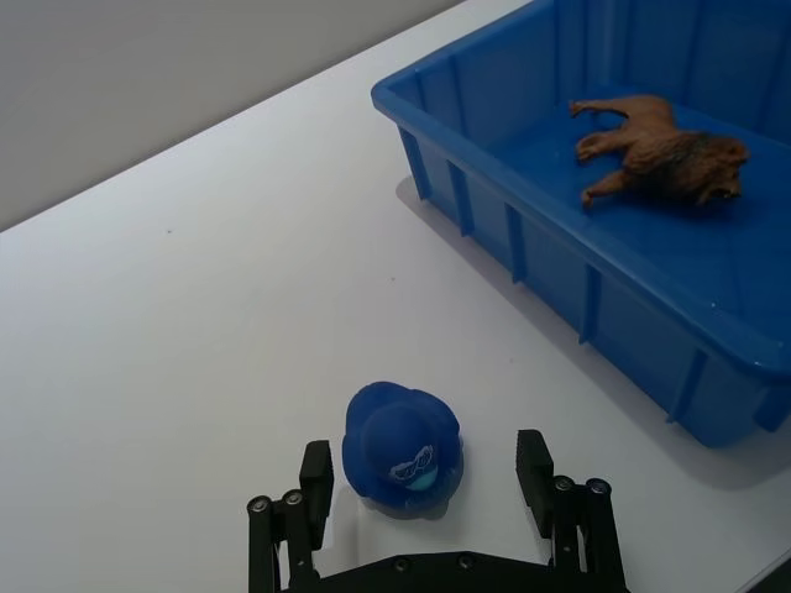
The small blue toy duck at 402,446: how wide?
4.3 cm.
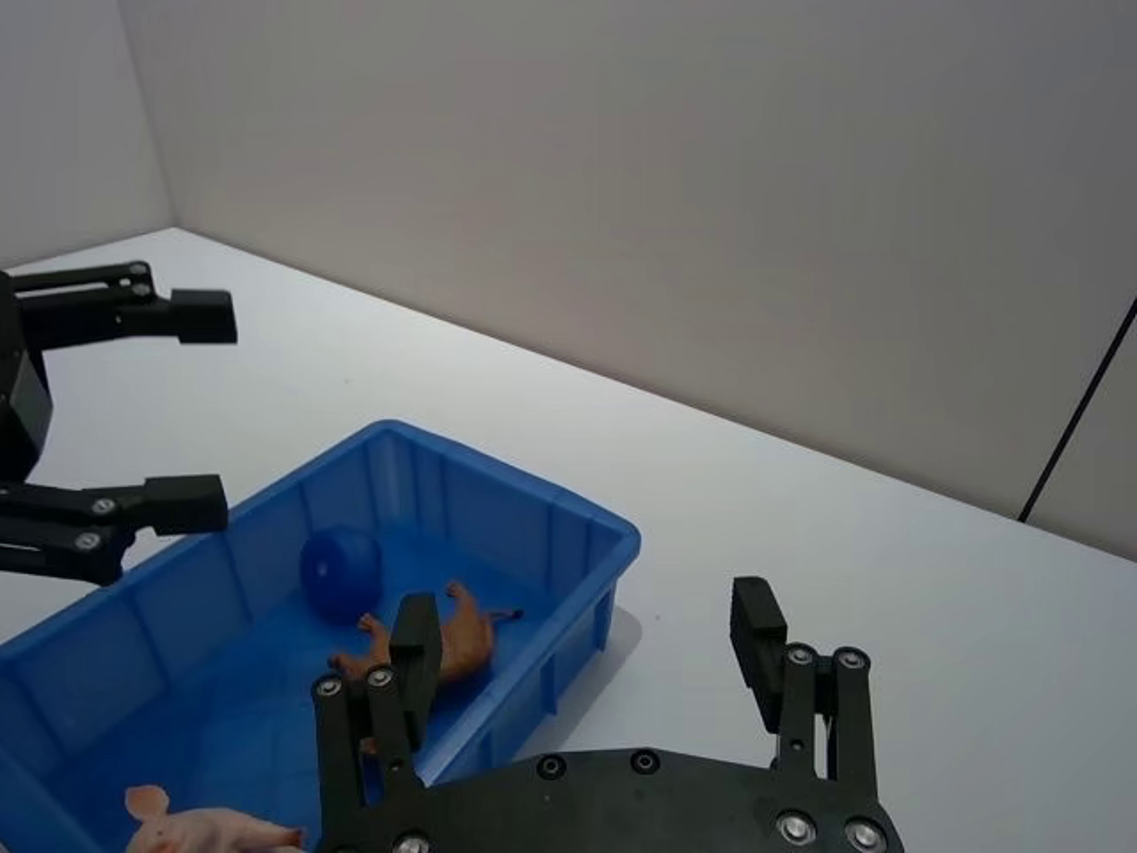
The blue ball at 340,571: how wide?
4.2 cm.
